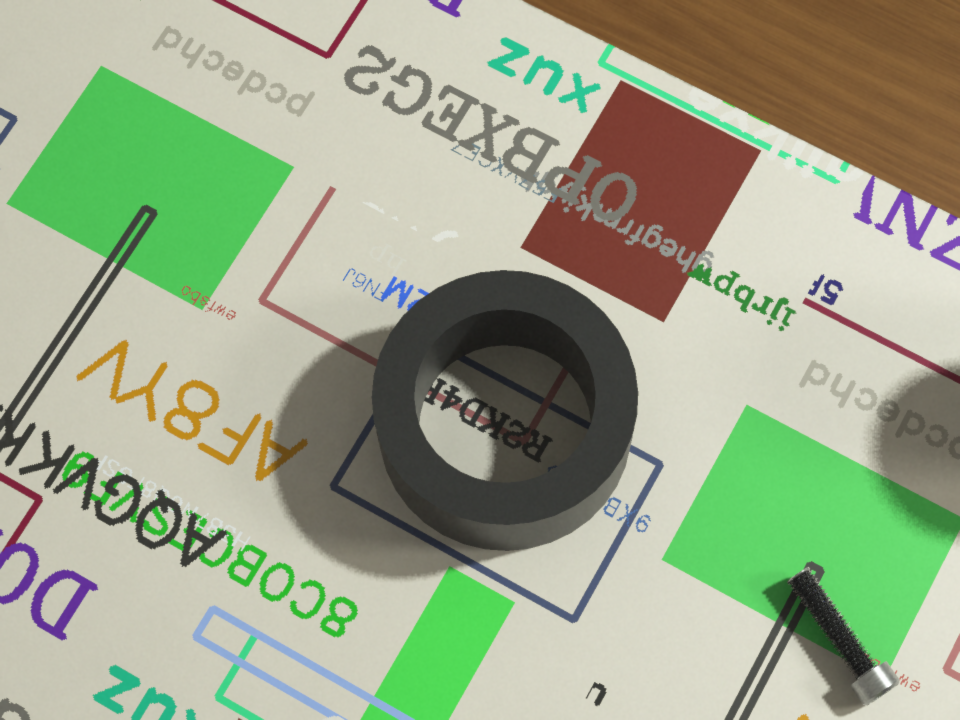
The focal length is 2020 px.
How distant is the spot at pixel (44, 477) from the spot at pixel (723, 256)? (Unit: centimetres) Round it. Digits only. 32
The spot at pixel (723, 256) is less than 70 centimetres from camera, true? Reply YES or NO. NO.
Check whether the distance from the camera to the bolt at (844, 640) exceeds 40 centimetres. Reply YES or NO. YES.
